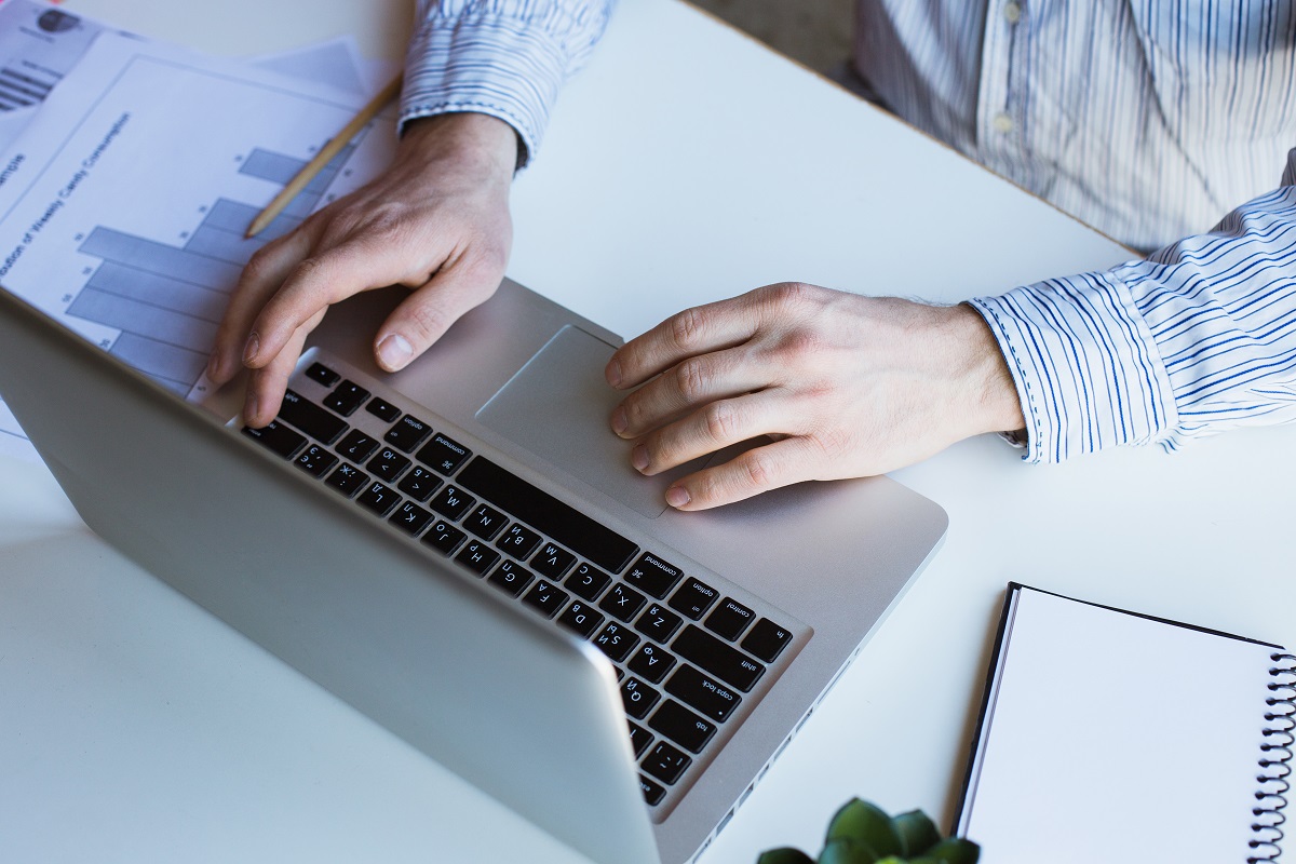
[request] Could you estimate how far the shift key @ (718, 658) is from the camera, in inches? Digits only.
[reply] 25.7
[request] How much distance separates the camera from the shirt cuff @ (1081, 364), in inches? Digits only.
[reply] 28.2
[request] depth of pixel (1288, 28)
Use inches. Digits only.
[reply] 31.3
[request] Depth check: which is nearer the camera, the black keyboard key @ (549, 515) or the pencil?
[reply] black keyboard key
[request] please estimate depth for the laptop keyboard
Use inches. Digits only.
[reply] 26.7
